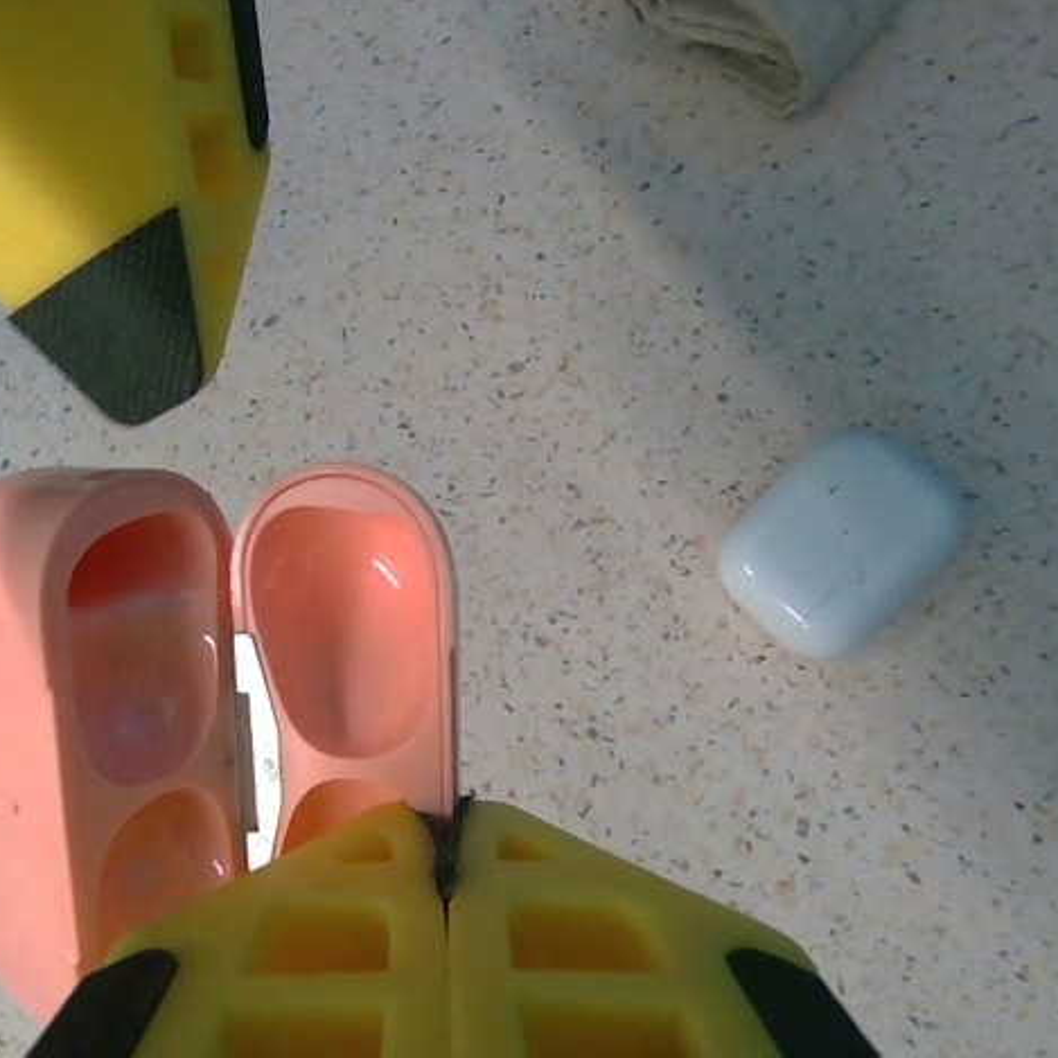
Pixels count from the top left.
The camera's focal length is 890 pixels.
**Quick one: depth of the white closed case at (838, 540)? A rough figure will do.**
23 centimetres.

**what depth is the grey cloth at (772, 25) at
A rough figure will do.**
25 centimetres.

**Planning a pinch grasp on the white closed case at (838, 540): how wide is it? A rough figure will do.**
6 centimetres.

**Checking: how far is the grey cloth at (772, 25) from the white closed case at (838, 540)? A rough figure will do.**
15 centimetres.

